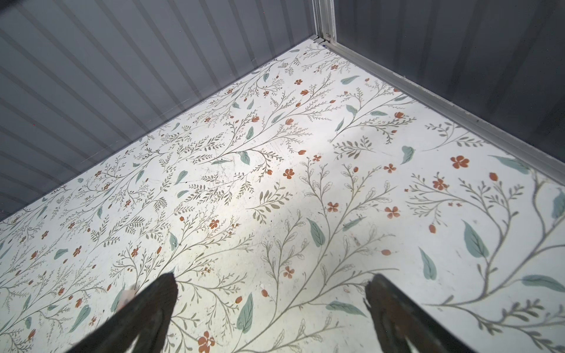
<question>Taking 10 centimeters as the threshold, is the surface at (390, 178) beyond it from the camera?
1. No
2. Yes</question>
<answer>2.</answer>
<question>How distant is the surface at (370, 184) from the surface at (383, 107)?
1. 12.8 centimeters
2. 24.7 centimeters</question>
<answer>1.</answer>
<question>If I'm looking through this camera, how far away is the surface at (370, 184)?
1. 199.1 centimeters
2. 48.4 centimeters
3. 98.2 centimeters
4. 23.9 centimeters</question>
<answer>4.</answer>
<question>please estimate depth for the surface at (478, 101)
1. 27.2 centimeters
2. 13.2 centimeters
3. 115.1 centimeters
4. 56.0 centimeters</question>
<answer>1.</answer>
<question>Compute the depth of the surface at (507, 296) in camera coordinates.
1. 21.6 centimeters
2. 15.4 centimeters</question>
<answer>2.</answer>
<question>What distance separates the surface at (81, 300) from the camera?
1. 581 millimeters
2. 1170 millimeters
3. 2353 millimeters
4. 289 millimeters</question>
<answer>4.</answer>
